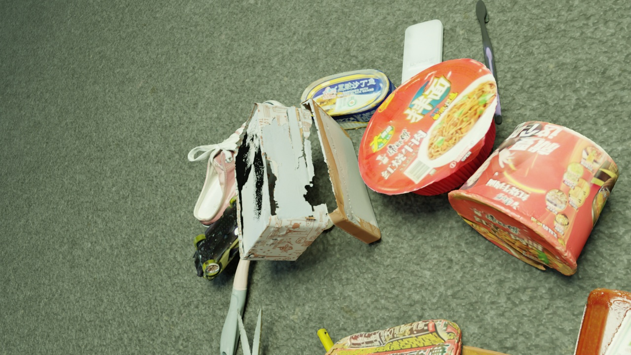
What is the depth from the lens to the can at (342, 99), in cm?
67.7
